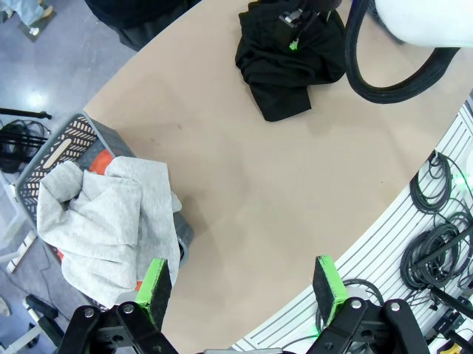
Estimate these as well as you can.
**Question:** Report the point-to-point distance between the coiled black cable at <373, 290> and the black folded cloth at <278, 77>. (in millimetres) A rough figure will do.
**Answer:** 615 millimetres.

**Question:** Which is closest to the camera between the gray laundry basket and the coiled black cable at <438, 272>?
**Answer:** The gray laundry basket.

